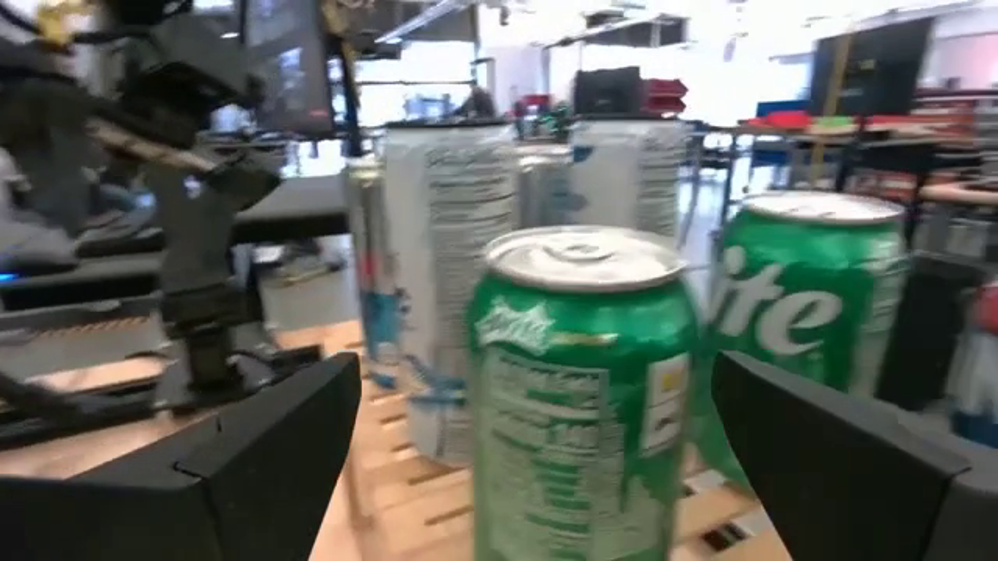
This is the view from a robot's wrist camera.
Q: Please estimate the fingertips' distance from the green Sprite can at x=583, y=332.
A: 15 millimeters
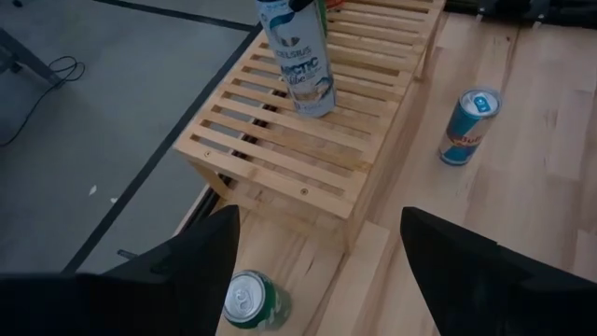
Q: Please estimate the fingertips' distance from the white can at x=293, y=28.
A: 225 millimeters
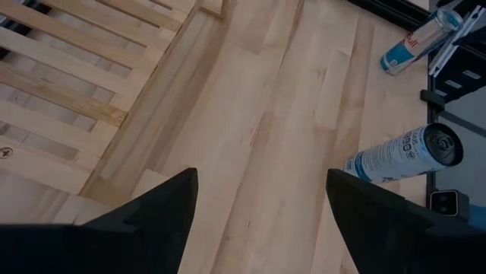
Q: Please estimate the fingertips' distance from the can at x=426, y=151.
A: 265 millimeters
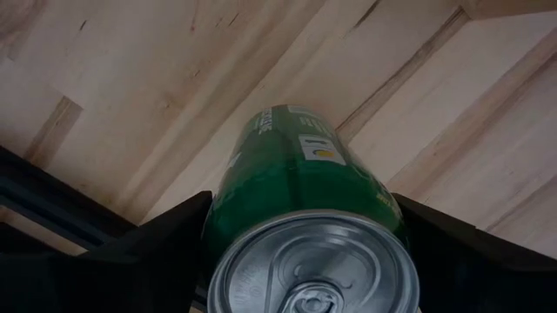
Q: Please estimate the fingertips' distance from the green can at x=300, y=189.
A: 34 millimeters
